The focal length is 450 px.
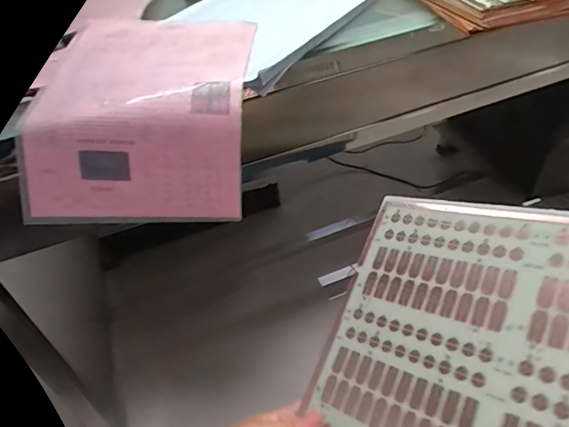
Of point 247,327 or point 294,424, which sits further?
point 247,327

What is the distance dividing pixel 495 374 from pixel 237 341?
0.902 m

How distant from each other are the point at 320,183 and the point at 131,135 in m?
1.100

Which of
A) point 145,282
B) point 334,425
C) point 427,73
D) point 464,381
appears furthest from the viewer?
point 145,282

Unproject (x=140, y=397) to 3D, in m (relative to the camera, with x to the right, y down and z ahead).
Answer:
(-0.341, 0.434, 1.068)

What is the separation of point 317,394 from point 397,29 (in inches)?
16.66

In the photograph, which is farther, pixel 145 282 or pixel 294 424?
pixel 145 282

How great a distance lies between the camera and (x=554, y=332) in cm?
27.9

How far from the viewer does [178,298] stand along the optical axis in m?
1.076

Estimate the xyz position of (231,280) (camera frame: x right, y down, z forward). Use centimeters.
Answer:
(-12.7, 16.0, 108.9)

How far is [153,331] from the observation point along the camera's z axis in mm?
1079

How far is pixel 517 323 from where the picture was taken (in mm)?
295

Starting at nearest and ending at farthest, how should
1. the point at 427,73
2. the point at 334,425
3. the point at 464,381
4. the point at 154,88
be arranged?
the point at 464,381
the point at 334,425
the point at 154,88
the point at 427,73

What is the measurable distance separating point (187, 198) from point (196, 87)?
113 millimetres

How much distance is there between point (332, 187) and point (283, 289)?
52.2 cm

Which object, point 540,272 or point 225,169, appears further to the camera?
point 225,169

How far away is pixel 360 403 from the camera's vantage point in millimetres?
334

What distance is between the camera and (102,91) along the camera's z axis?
1.558ft

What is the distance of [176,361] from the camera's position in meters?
1.101

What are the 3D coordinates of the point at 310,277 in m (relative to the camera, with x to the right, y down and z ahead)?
(0.067, 0.164, 1.157)

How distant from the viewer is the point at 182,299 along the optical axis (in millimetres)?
1079

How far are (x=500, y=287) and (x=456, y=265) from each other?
3.7cm

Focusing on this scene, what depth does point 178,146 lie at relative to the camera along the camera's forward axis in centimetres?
45.5
